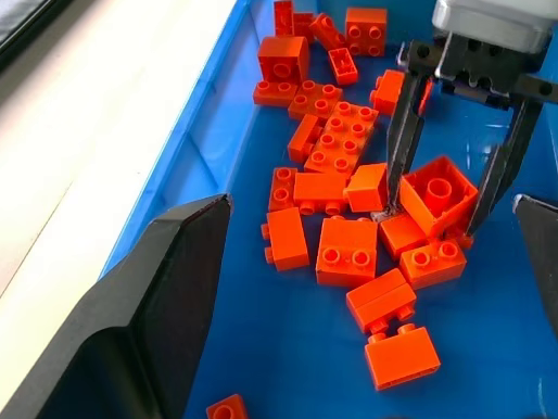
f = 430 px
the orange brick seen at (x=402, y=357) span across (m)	0.019
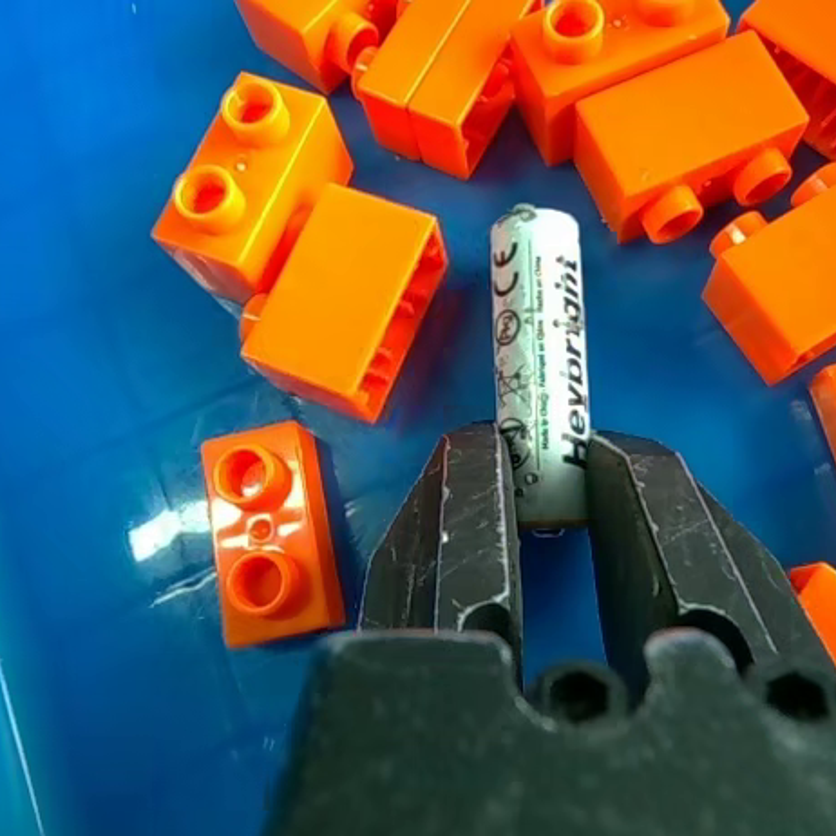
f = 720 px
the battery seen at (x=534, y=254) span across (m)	0.013
